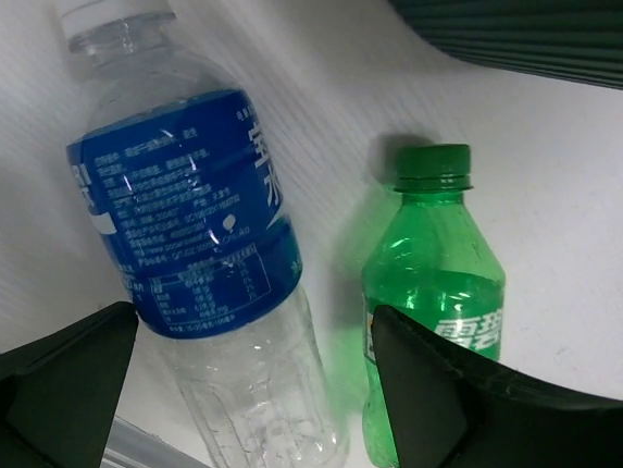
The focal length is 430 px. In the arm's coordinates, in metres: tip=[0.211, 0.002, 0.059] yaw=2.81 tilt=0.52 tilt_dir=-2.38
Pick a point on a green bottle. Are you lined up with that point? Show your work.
Green bottle: pixel (433, 267)
Spot straight below the gripper: (226, 254)
Gap right in the image: about 0.076 m
Gap up in the image: about 0.005 m, after correcting for the viewing angle (in raw pixels, the point is below the landing spot)
Image right, in the arm's axes = (cos(yaw), sin(yaw)) = (cos(2.81), sin(2.81)) = (-0.946, 0.326)
Image up, in the arm's axes = (-sin(yaw), cos(yaw)) = (-0.326, -0.946)
Move = gap right * image right + gap up * image up = 0.076 * (-0.946, 0.326) + 0.005 * (-0.326, -0.946) = (-0.074, 0.020) m
Target = tip + move = (0.211, 0.002) + (-0.074, 0.020) = (0.137, 0.022) m
Length of the move = sqrt((-0.074)^2 + 0.020^2) = 0.077 m
Lined up (within 0.02 m)? 0.077 >= 0.02, so no
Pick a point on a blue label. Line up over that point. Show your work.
Blue label: pixel (177, 180)
Spot straight below the gripper: (226, 254)
Gap right in the image: about -0.021 m
Gap up in the image: about 0.050 m
Image right, in the arm's axes = (cos(yaw), sin(yaw)) = (cos(2.81), sin(2.81)) = (-0.946, 0.326)
Image up, in the arm's axes = (-sin(yaw), cos(yaw)) = (-0.326, -0.946)
Move = gap right * image right + gap up * image up = -0.021 * (-0.946, 0.326) + 0.050 * (-0.326, -0.946) = (0.004, -0.054) m
Target = tip + move = (0.211, 0.002) + (0.004, -0.054) = (0.215, -0.052) m
Length of the move = sqrt(0.004^2 + (-0.054)^2) = 0.054 m
Lined up before the move (within 0.02 m)? 0.054 >= 0.02, so no
